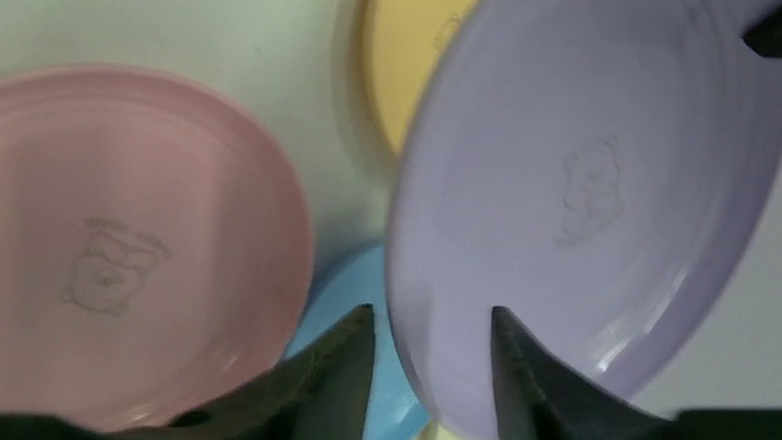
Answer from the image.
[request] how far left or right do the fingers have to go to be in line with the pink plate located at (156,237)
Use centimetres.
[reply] Roughly 14.0 centimetres to the left.
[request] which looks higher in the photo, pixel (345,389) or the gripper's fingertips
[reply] In the photo, the gripper's fingertips appear higher than pixel (345,389).
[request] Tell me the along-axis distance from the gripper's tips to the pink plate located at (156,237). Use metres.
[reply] Looks like 0.091 metres.
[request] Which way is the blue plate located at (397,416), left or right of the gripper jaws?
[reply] Confirmed: left.
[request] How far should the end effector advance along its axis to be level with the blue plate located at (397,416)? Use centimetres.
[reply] 10.3 centimetres from the fingertips.
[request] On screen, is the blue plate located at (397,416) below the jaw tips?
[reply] Yes.
